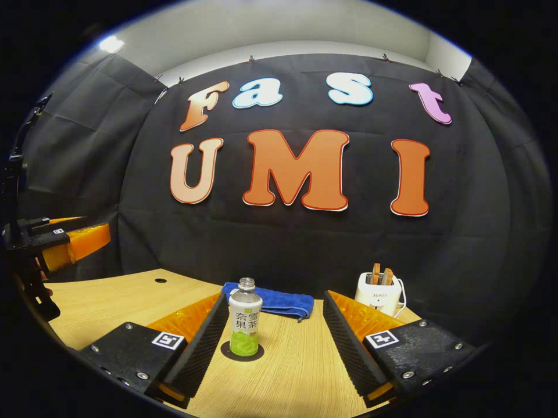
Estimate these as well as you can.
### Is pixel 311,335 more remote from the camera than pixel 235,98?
no

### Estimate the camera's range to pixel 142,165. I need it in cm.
Its depth is about 76.6 cm.

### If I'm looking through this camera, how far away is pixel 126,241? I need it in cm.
It's about 72.2 cm away.

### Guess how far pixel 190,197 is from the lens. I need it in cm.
The depth is 66.0 cm.

